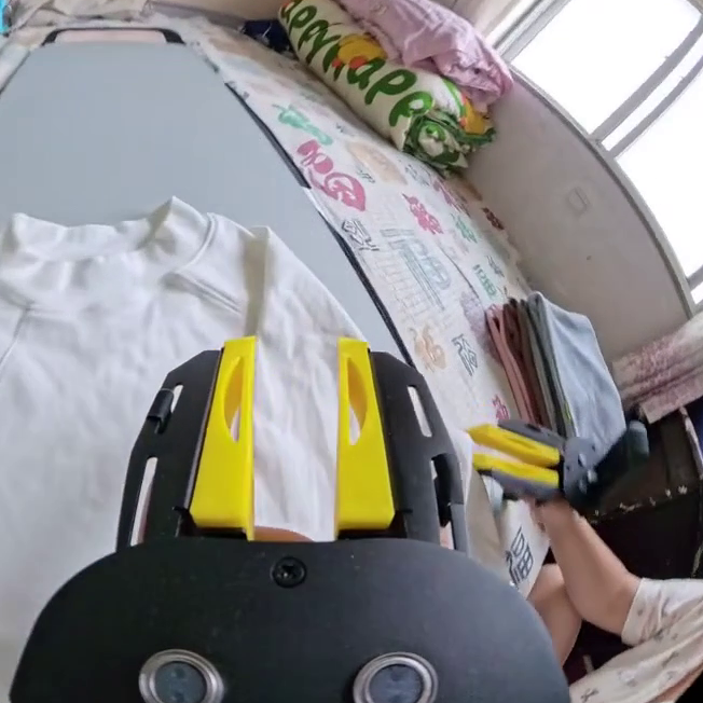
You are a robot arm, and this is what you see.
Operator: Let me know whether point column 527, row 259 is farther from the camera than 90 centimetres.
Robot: Yes.
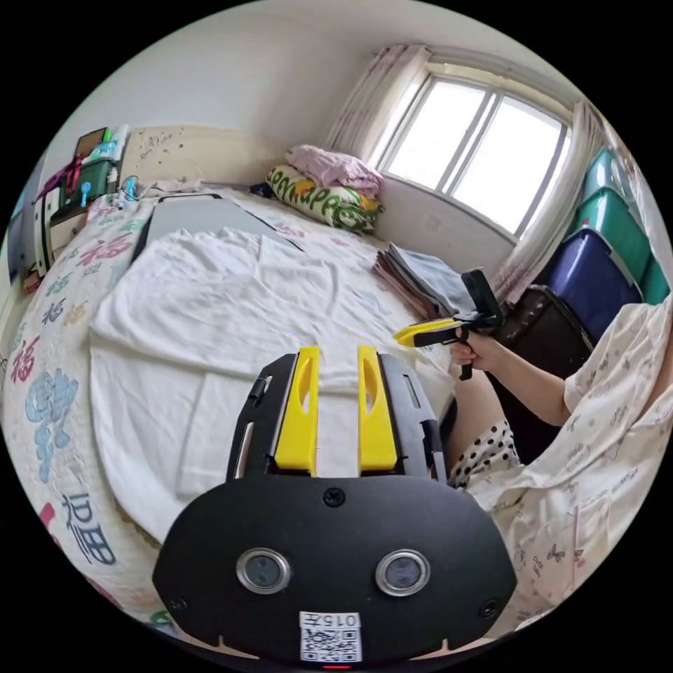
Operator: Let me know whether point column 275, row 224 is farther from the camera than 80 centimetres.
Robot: Yes.
